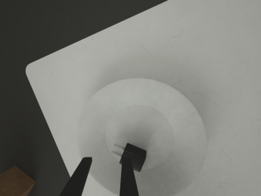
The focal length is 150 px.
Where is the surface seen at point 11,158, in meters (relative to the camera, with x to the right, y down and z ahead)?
(-0.231, 0.118, 0.296)

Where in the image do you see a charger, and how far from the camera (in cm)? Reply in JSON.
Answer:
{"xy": [133, 153], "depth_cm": 22.3}

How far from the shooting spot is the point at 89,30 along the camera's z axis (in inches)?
9.11

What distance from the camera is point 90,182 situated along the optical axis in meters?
0.276

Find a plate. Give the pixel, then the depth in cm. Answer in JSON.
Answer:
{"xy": [146, 128], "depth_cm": 23.8}

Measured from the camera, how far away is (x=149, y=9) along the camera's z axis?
21.3cm

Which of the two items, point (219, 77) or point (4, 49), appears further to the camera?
point (4, 49)

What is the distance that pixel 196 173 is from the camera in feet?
0.709

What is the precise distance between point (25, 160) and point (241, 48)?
1.335ft

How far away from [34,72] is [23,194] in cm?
22.0

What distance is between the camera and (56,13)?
235mm

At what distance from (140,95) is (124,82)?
31 mm

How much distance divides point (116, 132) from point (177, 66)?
0.140 meters

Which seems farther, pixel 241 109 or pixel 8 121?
pixel 8 121

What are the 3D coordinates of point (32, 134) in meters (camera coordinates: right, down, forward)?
(-0.180, 0.066, 0.279)

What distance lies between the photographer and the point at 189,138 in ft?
0.723

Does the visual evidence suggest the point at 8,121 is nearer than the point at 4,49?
No

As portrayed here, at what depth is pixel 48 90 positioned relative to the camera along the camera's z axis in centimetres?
25.9

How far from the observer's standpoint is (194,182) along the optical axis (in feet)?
0.801
